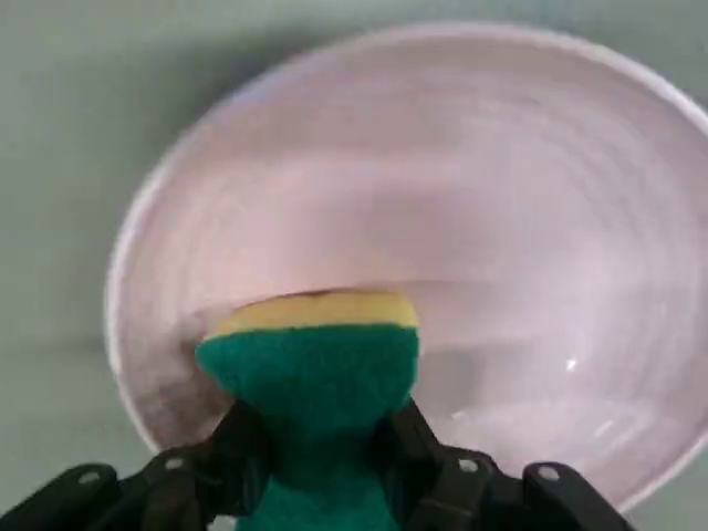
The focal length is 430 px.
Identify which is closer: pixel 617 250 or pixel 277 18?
pixel 277 18

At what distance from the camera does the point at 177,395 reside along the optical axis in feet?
0.50

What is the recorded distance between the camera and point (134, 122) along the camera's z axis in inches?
4.98

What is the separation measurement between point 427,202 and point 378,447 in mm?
75

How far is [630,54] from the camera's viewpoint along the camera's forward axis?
11.7cm

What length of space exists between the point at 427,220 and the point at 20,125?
127mm

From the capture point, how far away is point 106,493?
0.09 m

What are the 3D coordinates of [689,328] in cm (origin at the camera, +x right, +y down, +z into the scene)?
(10.9, 1.9, 13.9)

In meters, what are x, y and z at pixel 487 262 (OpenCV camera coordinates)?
(0.043, -0.002, 0.141)

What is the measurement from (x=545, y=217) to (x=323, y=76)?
0.08 m

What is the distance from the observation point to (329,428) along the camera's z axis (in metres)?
0.13

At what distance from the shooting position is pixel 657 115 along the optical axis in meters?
0.10

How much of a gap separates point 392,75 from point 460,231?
0.05m

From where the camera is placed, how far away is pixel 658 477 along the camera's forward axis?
0.501 feet

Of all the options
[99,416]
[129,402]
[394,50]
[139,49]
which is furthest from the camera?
[99,416]

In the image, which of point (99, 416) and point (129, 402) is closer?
point (129, 402)

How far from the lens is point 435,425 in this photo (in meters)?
0.17

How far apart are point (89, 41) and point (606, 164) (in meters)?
0.15

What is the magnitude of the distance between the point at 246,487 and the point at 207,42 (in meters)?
0.12

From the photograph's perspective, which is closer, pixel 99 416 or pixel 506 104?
pixel 506 104

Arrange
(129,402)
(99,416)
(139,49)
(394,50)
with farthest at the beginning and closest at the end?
(99,416), (129,402), (139,49), (394,50)

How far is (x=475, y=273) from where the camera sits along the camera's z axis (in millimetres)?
143

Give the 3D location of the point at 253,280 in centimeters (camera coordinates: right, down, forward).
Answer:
(-3.5, 0.3, 14.5)
